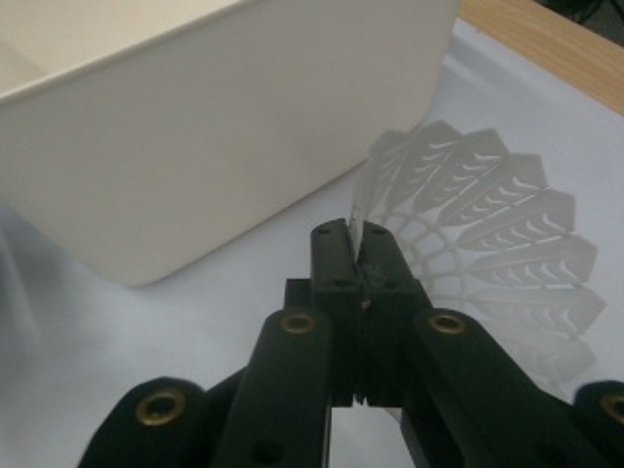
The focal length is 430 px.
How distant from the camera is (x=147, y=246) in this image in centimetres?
21.0

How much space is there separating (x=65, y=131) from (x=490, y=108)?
0.277 m

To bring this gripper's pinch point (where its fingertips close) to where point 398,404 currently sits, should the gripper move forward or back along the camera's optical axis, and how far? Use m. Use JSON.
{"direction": "back", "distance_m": 0.032}

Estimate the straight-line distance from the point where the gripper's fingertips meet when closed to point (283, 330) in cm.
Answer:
4.4

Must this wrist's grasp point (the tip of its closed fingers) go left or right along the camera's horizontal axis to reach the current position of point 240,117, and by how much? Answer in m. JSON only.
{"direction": "left", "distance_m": 0.037}

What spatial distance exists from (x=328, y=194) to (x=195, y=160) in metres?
0.112

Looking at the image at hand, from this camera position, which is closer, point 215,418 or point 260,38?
point 215,418

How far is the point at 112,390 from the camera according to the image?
0.718 feet

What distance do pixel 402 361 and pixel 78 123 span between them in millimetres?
125

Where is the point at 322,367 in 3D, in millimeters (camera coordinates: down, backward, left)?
(20, -62, -2)

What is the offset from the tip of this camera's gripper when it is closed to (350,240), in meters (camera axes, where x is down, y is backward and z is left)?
(-0.005, 0.000, -0.003)

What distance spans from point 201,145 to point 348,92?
7.9 centimetres

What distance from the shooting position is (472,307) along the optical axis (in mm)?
163

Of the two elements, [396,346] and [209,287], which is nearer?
[396,346]

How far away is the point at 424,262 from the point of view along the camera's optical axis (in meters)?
0.169

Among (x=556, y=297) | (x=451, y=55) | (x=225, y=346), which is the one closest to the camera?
(x=556, y=297)

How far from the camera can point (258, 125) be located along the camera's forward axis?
187 mm

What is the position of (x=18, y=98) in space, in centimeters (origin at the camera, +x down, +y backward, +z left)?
(-3.9, -12.0, 8.4)

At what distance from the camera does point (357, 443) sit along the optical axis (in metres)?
0.203

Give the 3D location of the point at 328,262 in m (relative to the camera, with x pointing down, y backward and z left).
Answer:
(0.006, -0.092, -0.004)

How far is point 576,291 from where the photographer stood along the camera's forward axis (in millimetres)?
148

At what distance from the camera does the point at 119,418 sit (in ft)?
0.182

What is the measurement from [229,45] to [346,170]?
0.443 ft

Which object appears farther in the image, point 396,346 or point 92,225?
point 92,225

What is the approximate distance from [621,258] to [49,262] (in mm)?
340

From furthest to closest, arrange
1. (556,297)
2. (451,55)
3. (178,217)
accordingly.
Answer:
(451,55) > (178,217) > (556,297)

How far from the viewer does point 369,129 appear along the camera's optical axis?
0.250 metres
